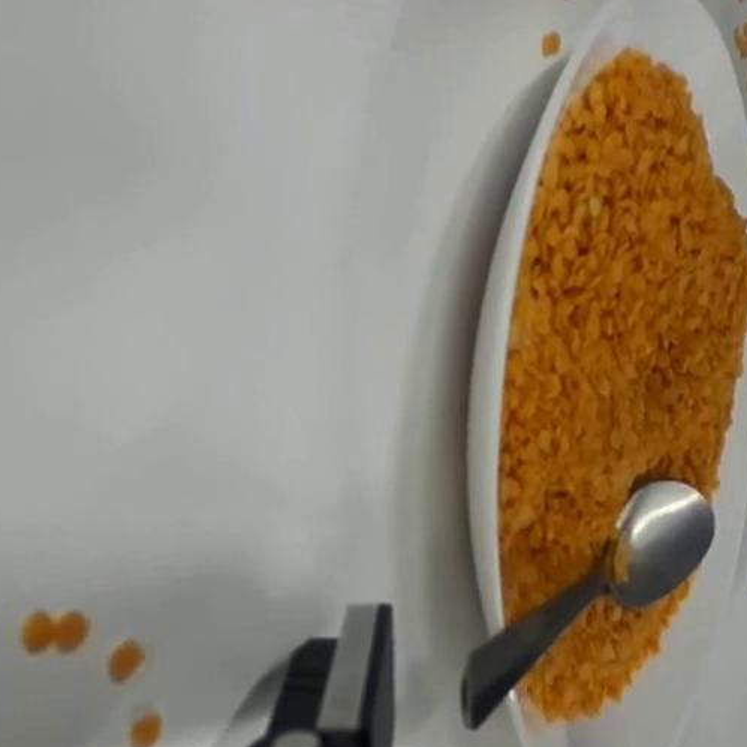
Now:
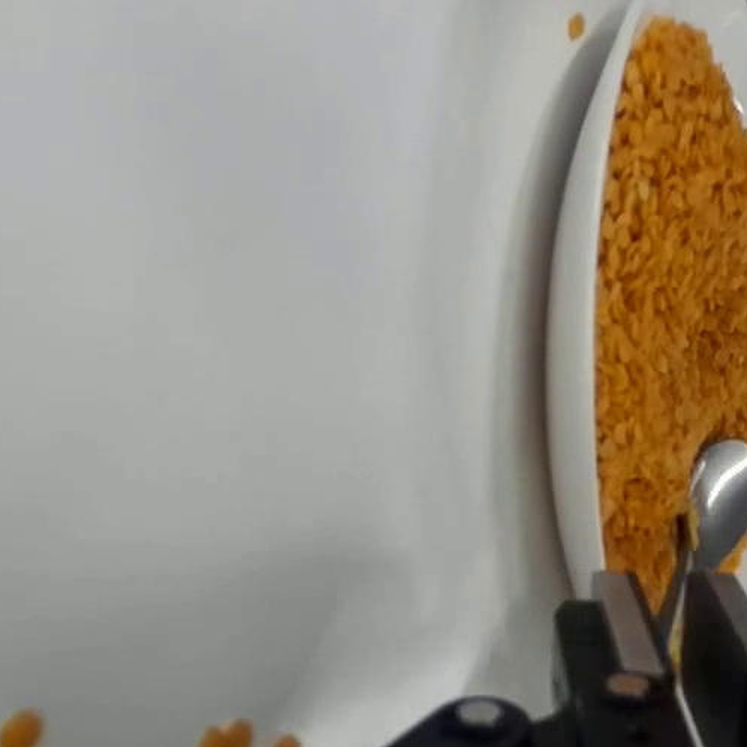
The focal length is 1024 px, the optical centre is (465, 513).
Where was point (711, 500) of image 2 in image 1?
[638, 532]
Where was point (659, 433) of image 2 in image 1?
[589, 450]
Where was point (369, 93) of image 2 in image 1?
[300, 43]
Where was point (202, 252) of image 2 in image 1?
[84, 143]
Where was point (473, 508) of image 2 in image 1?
[372, 481]
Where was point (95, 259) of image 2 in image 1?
out of view
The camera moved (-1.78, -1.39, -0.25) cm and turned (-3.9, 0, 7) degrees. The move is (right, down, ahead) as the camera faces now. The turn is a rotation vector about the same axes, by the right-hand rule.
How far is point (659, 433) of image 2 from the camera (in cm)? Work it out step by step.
Match in image 1: (589, 450)
Lens distortion: small
Without the rotation = (589, 450) rotated by (3.9, 0, -7) degrees = (577, 365)
Disparity in x = 577 - 659 = -82 px
Pixels from centre = 577 - 465 = 112 px
Depth = (focal length * move right - pixels from centre * move ahead) / disparity = (1024 * (-1.78) - 112 * (-0.25)) / (-82) = (-1822.72 - (-28)) / (-82) = -1794.72 / (-82) = 21.9 cm
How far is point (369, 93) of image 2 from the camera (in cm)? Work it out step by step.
Match in image 1: (300, 43)
Lens distortion: small
Without the rotation = (300, 43) rotated by (3.9, 0, -7) degrees = (232, -19)
Disparity in x = 232 - 369 = -137 px
Pixels from centre = 232 - 465 = -233 px
Depth = (focal length * move right - pixels from centre * move ahead) / disparity = (1024 * (-1.78) - (-233) * (-0.25)) / (-137) = (-1822.72 - 58.25) / (-137) = -1880.97 / (-137) = 13.7 cm
